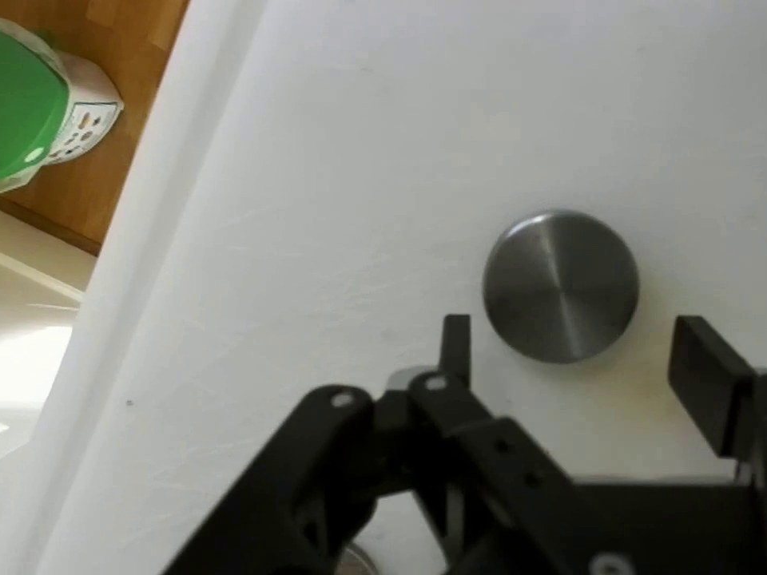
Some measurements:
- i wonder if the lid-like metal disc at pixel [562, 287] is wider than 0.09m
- no
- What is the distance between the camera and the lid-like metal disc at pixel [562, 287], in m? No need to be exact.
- approximately 0.16m
